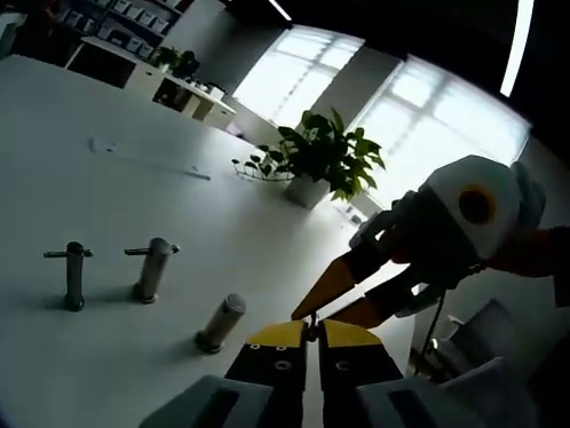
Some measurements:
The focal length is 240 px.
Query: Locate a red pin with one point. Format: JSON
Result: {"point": null}
Query: Where in the image do you see a bare metal pin, and how far from the camera (in centimetres)? Format: JSON
Result: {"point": [221, 324], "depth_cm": 18}
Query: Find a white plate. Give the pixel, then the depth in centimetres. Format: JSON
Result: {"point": null, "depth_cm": null}
